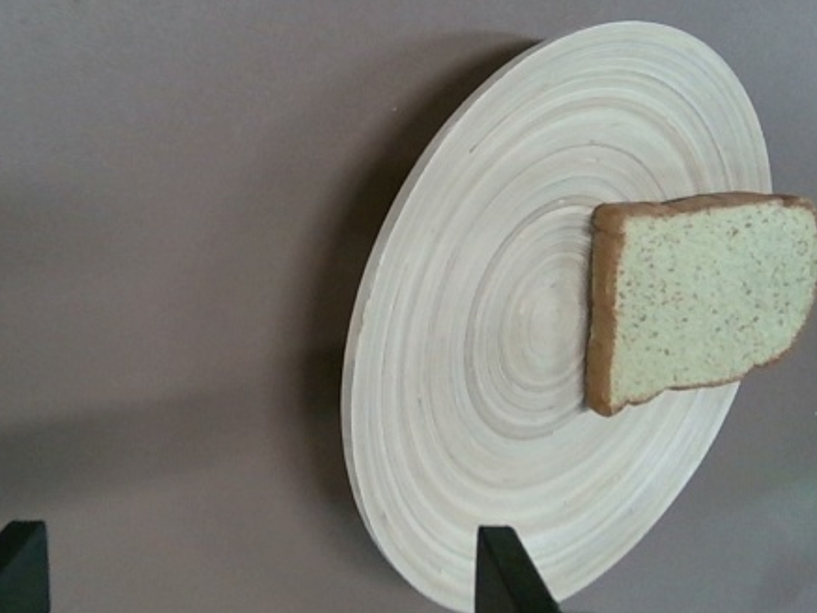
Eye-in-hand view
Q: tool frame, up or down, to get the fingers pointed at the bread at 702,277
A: It's up in the gripper's frame.
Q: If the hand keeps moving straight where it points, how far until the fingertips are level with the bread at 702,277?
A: 22.5cm in the pointing direction.
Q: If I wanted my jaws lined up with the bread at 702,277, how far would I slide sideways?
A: Just about 21.9cm right.
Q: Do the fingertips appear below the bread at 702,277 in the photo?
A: Yes.
